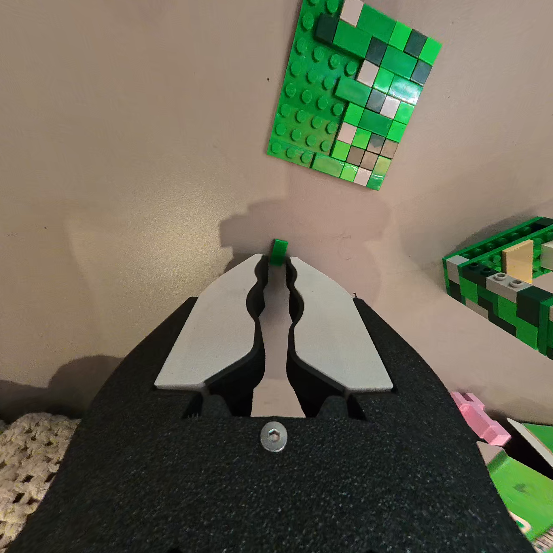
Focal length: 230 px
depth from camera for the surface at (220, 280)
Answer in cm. I'd estimate 10.3 cm.
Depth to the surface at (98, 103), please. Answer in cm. Close to 10.6 cm.
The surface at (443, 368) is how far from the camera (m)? Approximately 0.203 m.
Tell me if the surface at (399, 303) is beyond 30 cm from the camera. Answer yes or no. no
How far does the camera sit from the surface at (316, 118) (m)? Roughly 0.112 m from the viewpoint.
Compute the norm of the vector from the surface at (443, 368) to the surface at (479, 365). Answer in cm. 3.5 cm
